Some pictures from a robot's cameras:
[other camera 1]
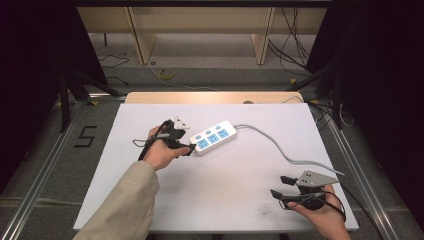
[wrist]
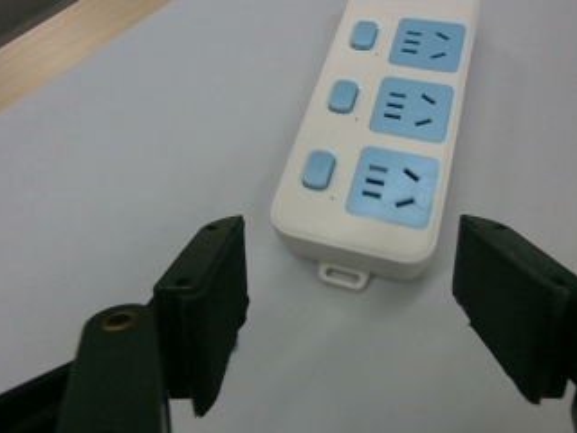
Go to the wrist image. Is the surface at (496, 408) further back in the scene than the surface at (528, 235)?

no

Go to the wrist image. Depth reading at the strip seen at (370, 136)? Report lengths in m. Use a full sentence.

The camera is separated from the strip seen at (370, 136) by 0.177 m.

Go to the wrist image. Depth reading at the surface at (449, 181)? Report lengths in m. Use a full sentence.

The camera is separated from the surface at (449, 181) by 0.196 m.

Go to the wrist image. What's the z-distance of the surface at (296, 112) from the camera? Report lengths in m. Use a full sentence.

The camera sees the surface at (296, 112) at a depth of 0.229 m.

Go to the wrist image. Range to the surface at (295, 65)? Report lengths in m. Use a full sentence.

From the lens, the surface at (295, 65) is about 0.246 m away.

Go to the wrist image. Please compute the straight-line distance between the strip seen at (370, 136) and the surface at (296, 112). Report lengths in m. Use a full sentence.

The 3D distance between the strip seen at (370, 136) and the surface at (296, 112) comes to 0.066 m.

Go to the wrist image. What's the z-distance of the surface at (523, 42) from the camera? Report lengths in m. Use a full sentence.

Relative to the camera, the surface at (523, 42) sits at a depth of 0.231 m.

